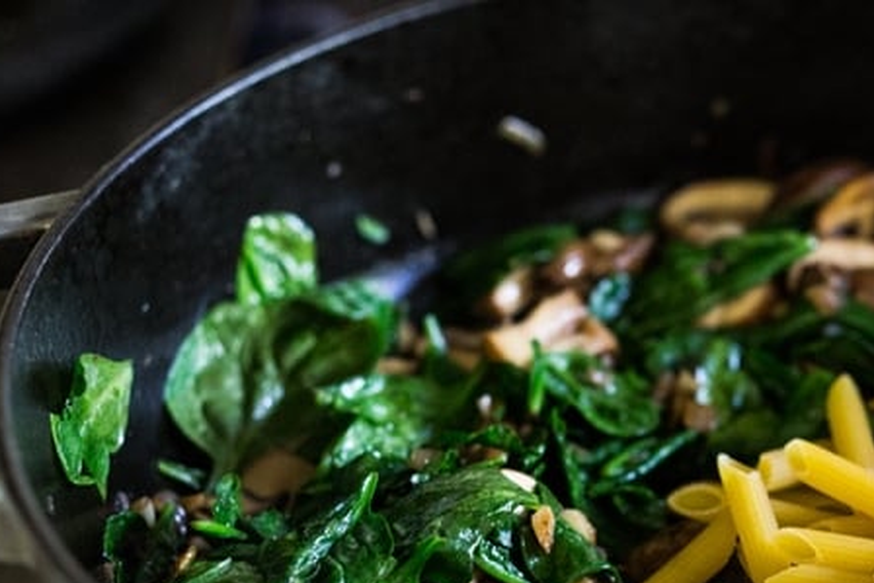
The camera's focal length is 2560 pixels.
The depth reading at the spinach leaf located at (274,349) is 587 millimeters.
